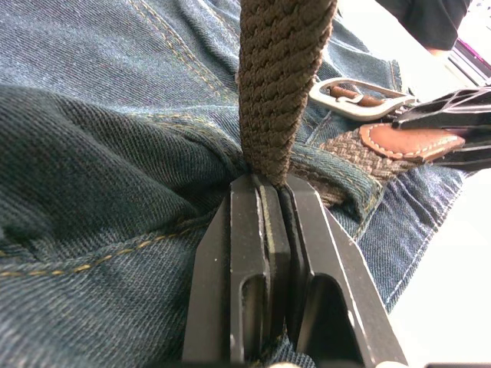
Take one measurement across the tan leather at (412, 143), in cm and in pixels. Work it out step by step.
Actual size: about 3.8 cm
Endpoints: (361, 138), (455, 148)
Size in pixels = sqrt((455 - 361)^2 + (148 - 138)^2) = 95 px
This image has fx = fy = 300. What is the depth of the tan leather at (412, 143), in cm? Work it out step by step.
Distance from the camera = focal length * actual size / size in pixels = 300 * 3.8 / 95 = 12.0 cm
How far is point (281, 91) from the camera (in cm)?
6.1
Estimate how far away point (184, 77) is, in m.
0.132
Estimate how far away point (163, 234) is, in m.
0.081
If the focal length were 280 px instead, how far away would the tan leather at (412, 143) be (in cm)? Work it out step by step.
Distance from the camera = focal length * actual size / size in pixels = 280 * 3.8 / 95 = 11.2 cm
